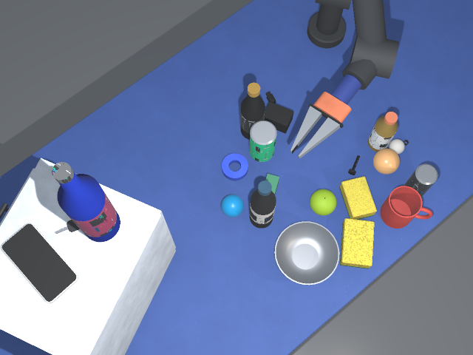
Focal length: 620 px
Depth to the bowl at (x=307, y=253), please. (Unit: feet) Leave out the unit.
5.1
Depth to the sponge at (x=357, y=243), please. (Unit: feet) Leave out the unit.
5.0
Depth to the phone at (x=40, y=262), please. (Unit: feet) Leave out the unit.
4.0
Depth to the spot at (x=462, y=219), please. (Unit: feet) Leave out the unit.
7.9
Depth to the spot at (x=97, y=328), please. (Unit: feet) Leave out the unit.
3.9
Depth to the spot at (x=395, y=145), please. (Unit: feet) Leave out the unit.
5.3
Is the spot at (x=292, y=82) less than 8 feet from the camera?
Yes.
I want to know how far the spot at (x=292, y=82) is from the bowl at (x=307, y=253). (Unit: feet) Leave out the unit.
1.6
